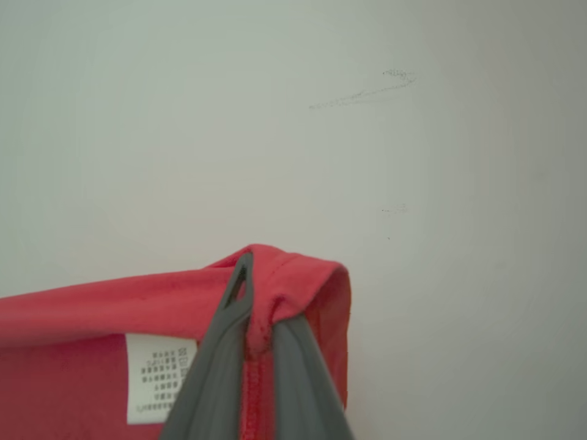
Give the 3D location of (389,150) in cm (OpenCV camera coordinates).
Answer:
(9.5, -6.9, 31.0)

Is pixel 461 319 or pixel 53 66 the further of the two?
pixel 53 66

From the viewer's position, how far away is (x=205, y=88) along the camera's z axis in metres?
0.332

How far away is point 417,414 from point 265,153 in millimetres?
307

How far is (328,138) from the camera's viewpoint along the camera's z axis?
31.9 centimetres

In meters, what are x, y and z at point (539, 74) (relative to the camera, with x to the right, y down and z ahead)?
(0.224, -0.133, 0.284)

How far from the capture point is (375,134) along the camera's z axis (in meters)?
0.314

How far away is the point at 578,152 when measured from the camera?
0.268 metres

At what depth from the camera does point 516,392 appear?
0.963 ft

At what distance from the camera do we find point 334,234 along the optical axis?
12.02 inches

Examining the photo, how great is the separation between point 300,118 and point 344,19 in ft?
0.377

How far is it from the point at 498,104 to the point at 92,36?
462mm

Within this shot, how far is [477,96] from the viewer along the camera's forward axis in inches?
11.66

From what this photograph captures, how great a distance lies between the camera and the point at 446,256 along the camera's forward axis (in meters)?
0.300

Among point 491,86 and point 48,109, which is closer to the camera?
point 491,86

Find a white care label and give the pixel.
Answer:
(159,376)

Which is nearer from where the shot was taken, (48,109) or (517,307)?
(517,307)

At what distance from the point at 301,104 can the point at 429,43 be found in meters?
0.139
